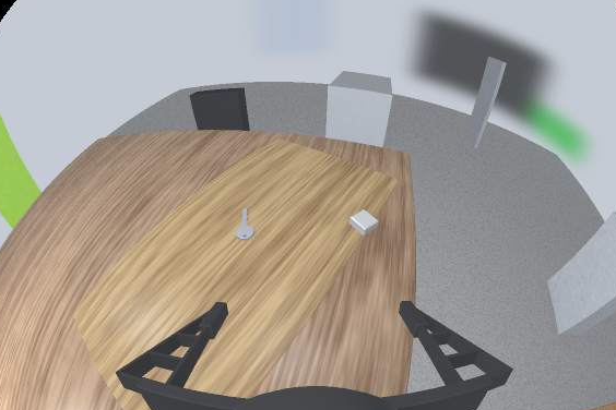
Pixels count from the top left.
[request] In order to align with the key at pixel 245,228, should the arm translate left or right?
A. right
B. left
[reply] B
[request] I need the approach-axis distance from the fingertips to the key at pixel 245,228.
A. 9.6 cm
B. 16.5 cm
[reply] B
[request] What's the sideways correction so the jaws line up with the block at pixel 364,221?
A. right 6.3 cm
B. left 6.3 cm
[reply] A
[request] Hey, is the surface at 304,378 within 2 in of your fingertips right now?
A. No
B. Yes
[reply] A
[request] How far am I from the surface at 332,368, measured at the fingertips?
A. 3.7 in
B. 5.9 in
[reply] A
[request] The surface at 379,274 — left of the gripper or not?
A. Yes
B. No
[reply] B
